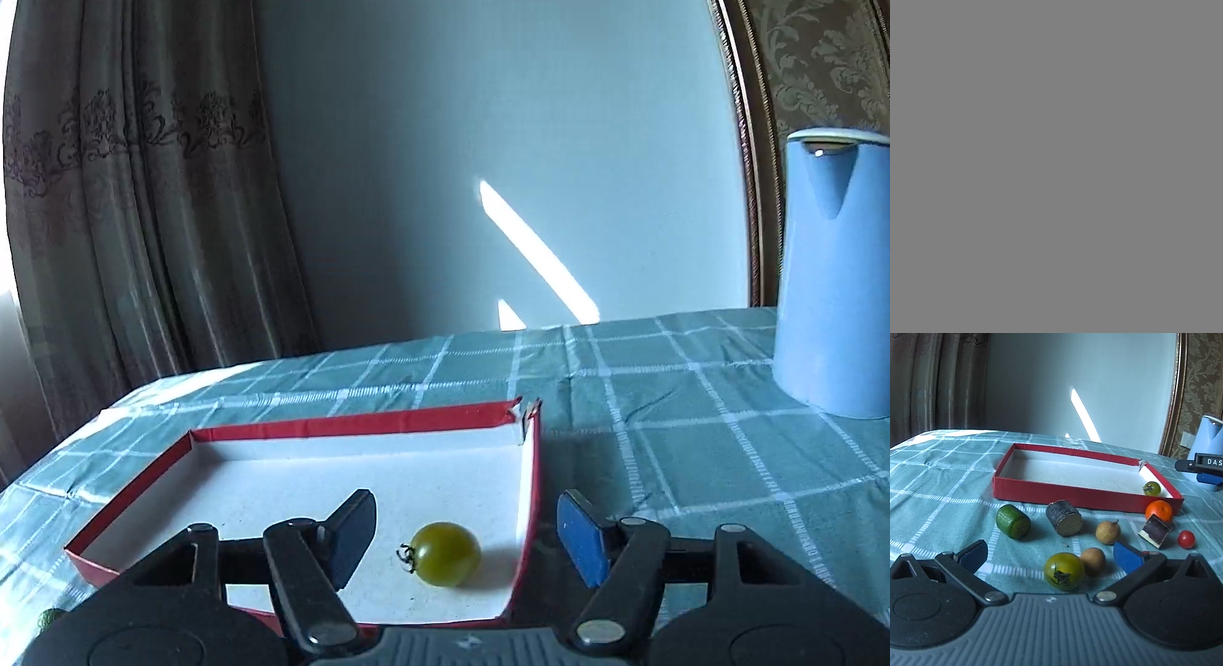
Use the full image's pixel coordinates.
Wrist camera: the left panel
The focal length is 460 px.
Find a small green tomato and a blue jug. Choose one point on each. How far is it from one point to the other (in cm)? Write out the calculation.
Small green tomato: pixel (445, 554), depth ≈ 20.6 cm
Blue jug: pixel (847, 269), depth ≈ 25.0 cm
Offset in the image plane ≈ 34.2 cm
Depth offset = 25.0 − 20.6 = 4.4 cm
Total distance = √(offset in the image plane² + depth offset²) = √(34.2² + 4.4²) = 34.5 cm
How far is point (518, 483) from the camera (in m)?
0.29
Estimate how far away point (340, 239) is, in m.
1.22
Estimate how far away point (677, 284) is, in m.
0.91
